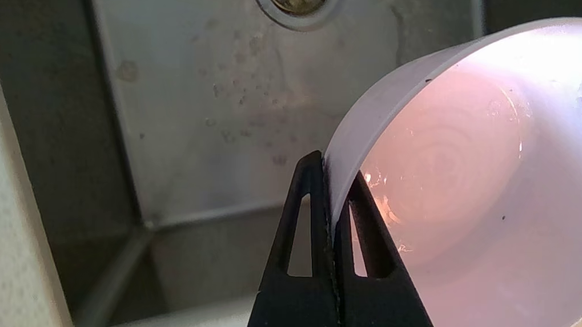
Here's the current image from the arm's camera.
20 cm: is the steel sink at pixel (217, 103) farther than that from the camera?
(A) No (B) Yes
-> B
Estimate, in the real 3D scene, the distance from the point at (465, 147) to the steel sink at pixel (217, 103).
(A) 55 cm (B) 33 cm (C) 20 cm
-> B
Work out how far the point at (304, 127) is from the point at (67, 40).
(A) 27 cm (B) 69 cm (C) 43 cm (D) 110 cm
-> A
Which is further off, the point at (67, 40) or the point at (465, 147)?
(A) the point at (465, 147) (B) the point at (67, 40)
-> B
Is the point at (209, 69) further back in the scene than the point at (402, 217)?
(A) Yes (B) No
-> A
